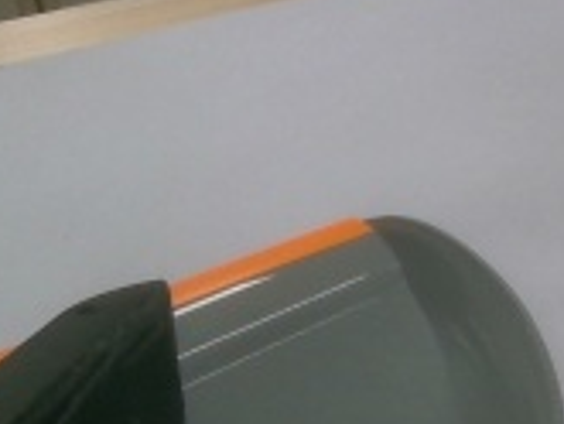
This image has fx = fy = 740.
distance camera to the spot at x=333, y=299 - 9in.
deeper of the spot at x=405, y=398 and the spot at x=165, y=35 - The spot at x=165, y=35.
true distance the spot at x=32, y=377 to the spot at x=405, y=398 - 6in.
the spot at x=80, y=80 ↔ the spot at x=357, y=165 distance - 6in.
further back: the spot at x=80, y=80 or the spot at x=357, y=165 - The spot at x=80, y=80.
